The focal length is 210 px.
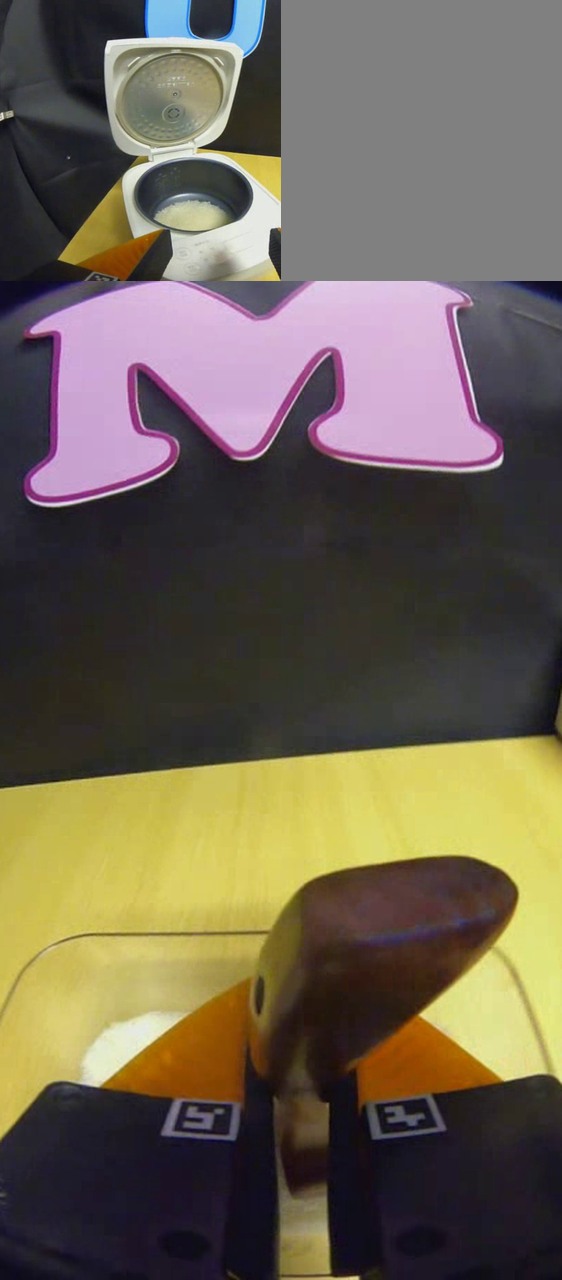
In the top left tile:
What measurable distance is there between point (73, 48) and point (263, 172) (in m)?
0.741

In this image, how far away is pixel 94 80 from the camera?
2.060 ft

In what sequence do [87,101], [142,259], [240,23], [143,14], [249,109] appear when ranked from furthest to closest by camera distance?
[87,101]
[249,109]
[143,14]
[240,23]
[142,259]

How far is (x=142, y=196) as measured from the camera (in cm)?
36.5

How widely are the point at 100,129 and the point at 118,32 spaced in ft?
1.290

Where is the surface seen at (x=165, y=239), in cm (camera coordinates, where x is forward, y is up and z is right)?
(13.9, -8.1, 1.2)

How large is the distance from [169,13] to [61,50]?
0.367m

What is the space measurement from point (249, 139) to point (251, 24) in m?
0.395

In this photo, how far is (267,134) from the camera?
55.1 cm

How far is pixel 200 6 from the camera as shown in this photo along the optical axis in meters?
0.387

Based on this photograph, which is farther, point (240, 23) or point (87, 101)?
point (87, 101)

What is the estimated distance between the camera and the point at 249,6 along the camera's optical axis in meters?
0.340

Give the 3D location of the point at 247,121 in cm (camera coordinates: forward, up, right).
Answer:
(54.7, 6.4, 30.6)

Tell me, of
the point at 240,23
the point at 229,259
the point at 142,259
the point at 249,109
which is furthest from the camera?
the point at 249,109

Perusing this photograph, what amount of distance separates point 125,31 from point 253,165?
0.600 meters

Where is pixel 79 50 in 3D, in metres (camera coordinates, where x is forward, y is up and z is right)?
(0.578, 0.300, -0.213)

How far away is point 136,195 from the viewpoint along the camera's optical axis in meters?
0.340

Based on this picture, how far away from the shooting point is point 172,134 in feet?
1.369

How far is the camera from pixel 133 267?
0.097 m

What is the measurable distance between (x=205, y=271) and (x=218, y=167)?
0.892ft

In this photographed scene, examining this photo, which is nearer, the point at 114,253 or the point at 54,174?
the point at 114,253

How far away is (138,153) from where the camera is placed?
42.1cm

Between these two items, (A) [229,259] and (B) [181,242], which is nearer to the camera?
(A) [229,259]
